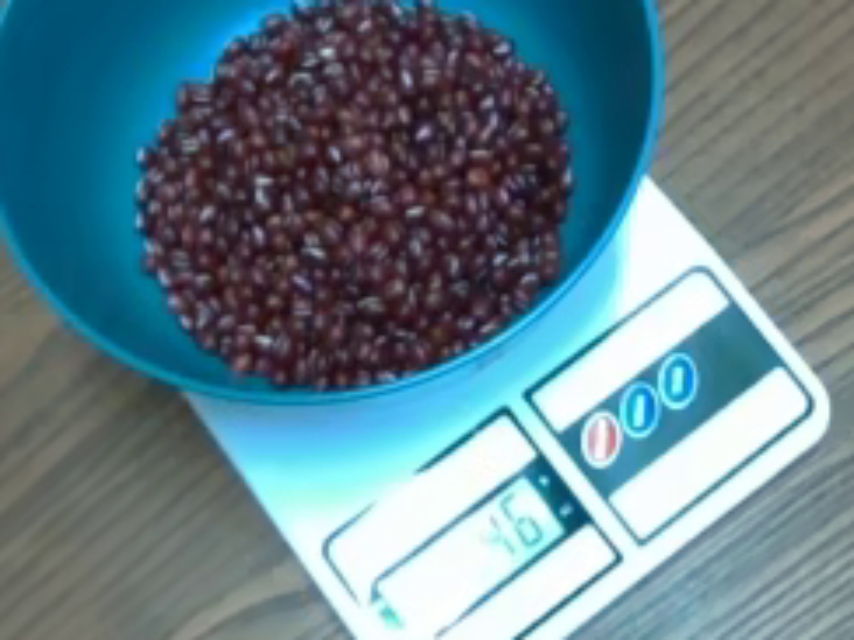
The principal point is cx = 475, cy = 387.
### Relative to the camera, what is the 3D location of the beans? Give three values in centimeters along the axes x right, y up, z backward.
(-3.3, 5.7, -31.6)

